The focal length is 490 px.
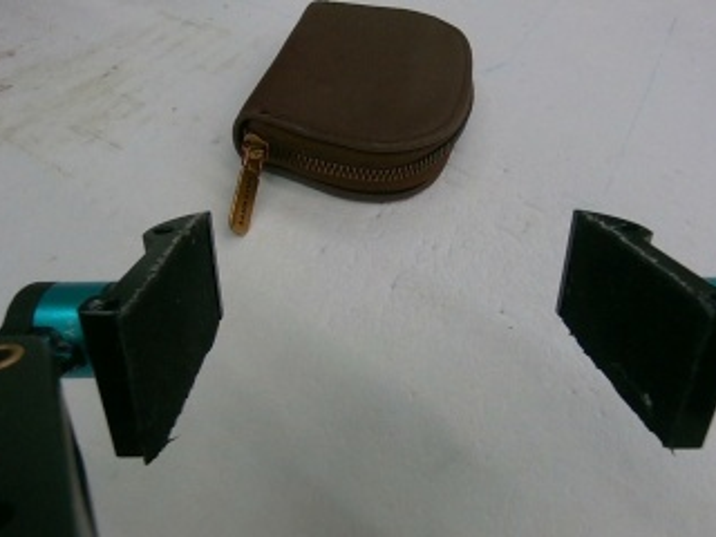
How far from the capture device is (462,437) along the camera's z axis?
137 millimetres

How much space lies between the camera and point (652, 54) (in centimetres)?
27.8

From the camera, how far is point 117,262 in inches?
6.53

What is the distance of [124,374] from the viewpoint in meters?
0.07

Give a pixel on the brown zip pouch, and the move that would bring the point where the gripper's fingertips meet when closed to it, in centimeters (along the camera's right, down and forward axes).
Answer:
(363, 95), offset (-0.5, -7.3, 7.5)

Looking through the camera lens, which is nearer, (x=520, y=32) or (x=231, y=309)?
(x=231, y=309)

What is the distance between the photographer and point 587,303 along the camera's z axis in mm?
99

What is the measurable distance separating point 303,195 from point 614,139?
0.485 ft

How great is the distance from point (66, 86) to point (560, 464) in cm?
25.6

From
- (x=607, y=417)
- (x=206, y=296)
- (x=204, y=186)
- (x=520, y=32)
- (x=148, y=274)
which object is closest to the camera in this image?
(x=148, y=274)

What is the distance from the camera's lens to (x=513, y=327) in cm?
16.0

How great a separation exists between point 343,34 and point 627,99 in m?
0.15

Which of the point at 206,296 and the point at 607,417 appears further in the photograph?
the point at 607,417

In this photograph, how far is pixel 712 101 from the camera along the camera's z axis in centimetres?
25.1

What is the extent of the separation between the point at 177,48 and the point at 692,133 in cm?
26.0

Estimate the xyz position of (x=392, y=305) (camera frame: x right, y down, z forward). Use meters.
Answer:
(0.011, 0.012, 0.163)

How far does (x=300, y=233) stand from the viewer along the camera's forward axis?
0.588 ft

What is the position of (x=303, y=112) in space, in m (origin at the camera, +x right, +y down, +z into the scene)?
(-0.020, -0.057, 0.179)
